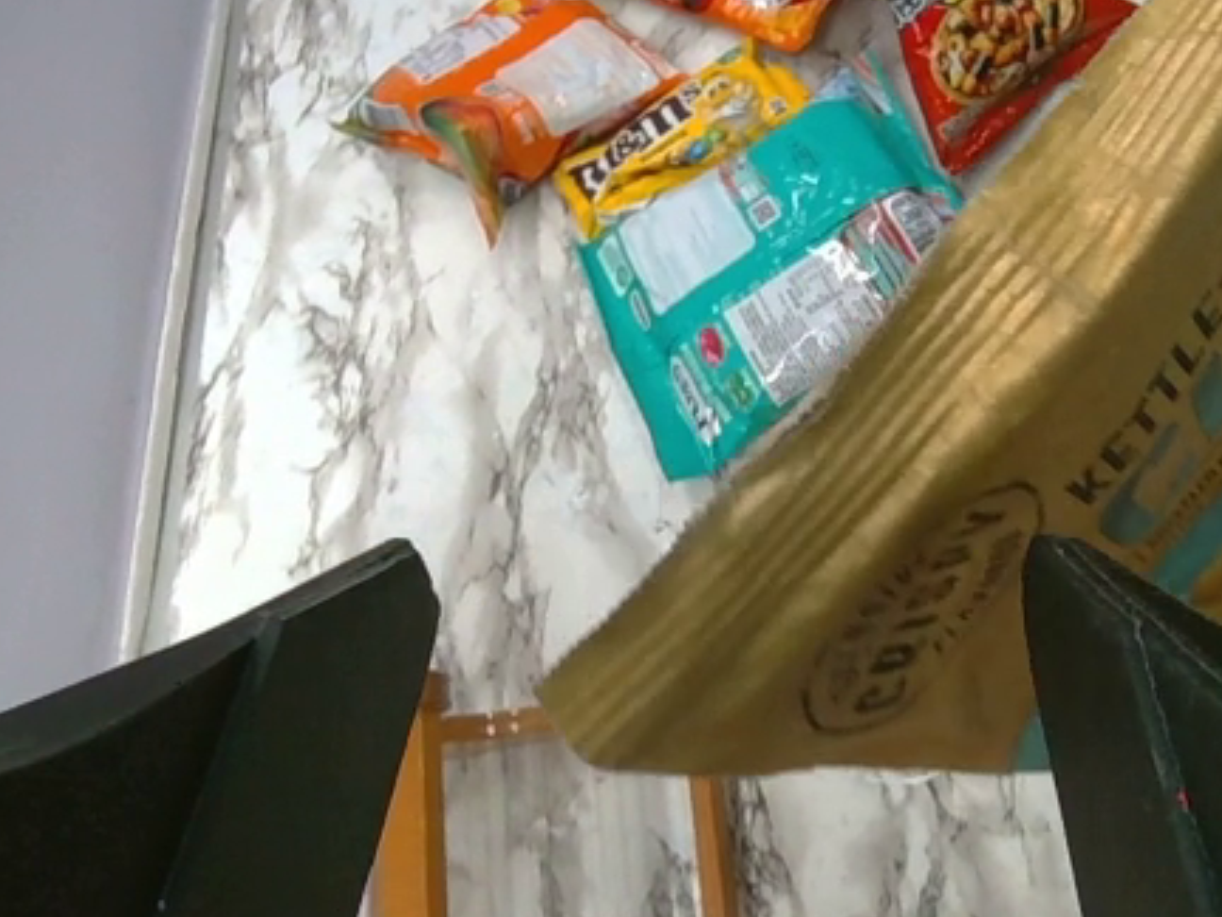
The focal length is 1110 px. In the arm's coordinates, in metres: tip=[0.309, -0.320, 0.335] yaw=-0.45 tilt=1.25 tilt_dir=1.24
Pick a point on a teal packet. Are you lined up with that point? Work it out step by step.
Teal packet: at (734, 287)
Where the gripper would land if lowered straight down: (1038, 740)
Offset right in the image ≈ -0.108 m
Offset up in the image ≈ 0.192 m
Image right, in the arm's axes = (cos(yaw), sin(yaw)) = (cos(-0.45), sin(-0.45)) = (0.900, -0.435)
Image up, in the arm's axes = (-sin(yaw), cos(yaw)) = (0.435, 0.900)
Move = offset right * image right + offset up * image up = -0.108 * (0.900, -0.435) + 0.192 * (0.435, 0.900) = (-0.014, 0.220) m
Target = tip + move = (0.309, -0.320) + (-0.014, 0.220) = (0.295, -0.100) m
Distance to move = sqrt((-0.014)^2 + 0.220^2) = 0.220 m
Lined up (within 0.02 m)? 0.220 >= 0.02, so no
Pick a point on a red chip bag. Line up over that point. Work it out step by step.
Red chip bag: at (999, 24)
Where the gripper would land if lowered straight down: (1038, 740)
Offset right in the image ≈ 0.018 m, after correcting for the viewing angle (in raw pixels, the point is left of the landing spot)
Offset up in the image ≈ 0.287 m
Image right, in the arm's axes = (cos(yaw), sin(yaw)) = (cos(-0.45), sin(-0.45)) = (0.900, -0.435)
Image up, in the arm's axes = (-sin(yaw), cos(yaw)) = (0.435, 0.900)
Move = offset right * image right + offset up * image up = 0.018 * (0.900, -0.435) + 0.287 * (0.435, 0.900) = (0.141, 0.250) m
Target = tip + move = (0.309, -0.320) + (0.141, 0.250) = (0.450, -0.070) m
Distance to move = sqrt(0.141^2 + 0.250^2) = 0.287 m
Already lined up (within 0.02 m)? 0.287 >= 0.02, so no
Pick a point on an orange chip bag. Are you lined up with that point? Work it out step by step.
Orange chip bag: at (527, 80)
Where the gripper would land if lowered straight down: (1038, 740)
Offset right in the image ≈ -0.209 m
Offset up in the image ≈ 0.315 m
Image right, in the arm's axes = (cos(yaw), sin(yaw)) = (cos(-0.45), sin(-0.45)) = (0.900, -0.435)
Image up, in the arm's axes = (-sin(yaw), cos(yaw)) = (0.435, 0.900)
Move = offset right * image right + offset up * image up = -0.209 * (0.900, -0.435) + 0.315 * (0.435, 0.900) = (-0.051, 0.374) m
Target = tip + move = (0.309, -0.320) + (-0.051, 0.374) = (0.258, 0.054) m
Distance to move = sqrt((-0.051)^2 + 0.374^2) = 0.377 m
Lined up (within 0.02 m)? 0.377 >= 0.02, so no
